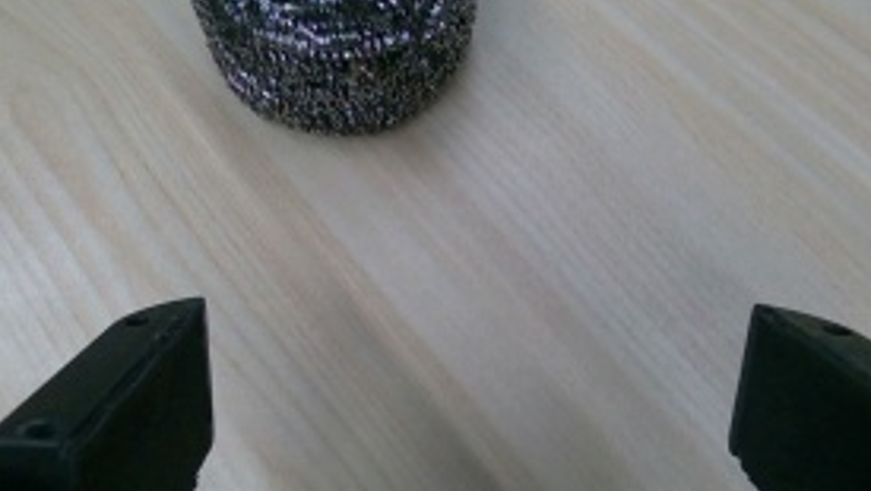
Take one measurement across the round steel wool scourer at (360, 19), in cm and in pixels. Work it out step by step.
Physical size ~ 5.2 cm
Opposite edges: (201, 19), (473, 19)
Size in pixels = 473 - 201 = 272 px
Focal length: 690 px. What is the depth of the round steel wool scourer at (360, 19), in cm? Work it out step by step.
Distance from the camera = focal length * physical size / size in pixels = 690 * 5.2 / 272 = 13.2 cm
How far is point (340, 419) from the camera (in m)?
0.139
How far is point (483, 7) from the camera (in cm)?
16.0
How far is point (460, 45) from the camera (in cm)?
14.1
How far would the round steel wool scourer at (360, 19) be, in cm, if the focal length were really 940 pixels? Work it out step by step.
Distance from the camera = focal length * physical size / size in pixels = 940 * 5.2 / 272 = 18.0 cm
